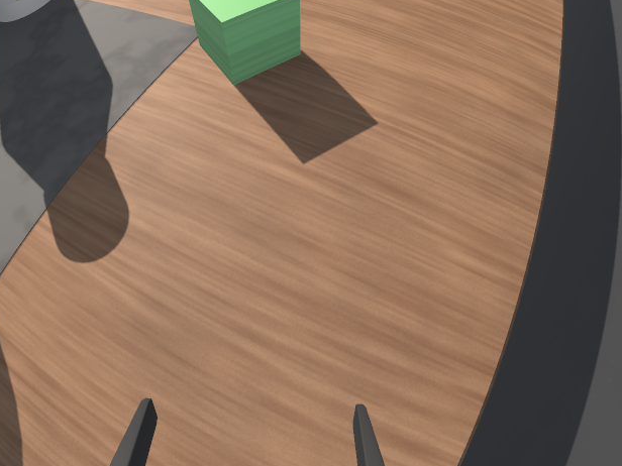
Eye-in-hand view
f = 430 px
depth to point (x=181, y=23)	0.216 meters
the block at (x=246, y=28) to point (x=181, y=23) dist	0.072 meters
measured depth of the block at (x=246, y=28)	0.171 meters
depth of point (x=436, y=156)	0.180 meters
point (x=315, y=137) or point (x=595, y=89) in front	point (x=315, y=137)
point (x=376, y=39) distance from viewpoint	0.211 meters
point (x=101, y=218) depth estimate	0.165 meters
point (x=595, y=89) ↔ point (x=376, y=39) distance	0.295 meters
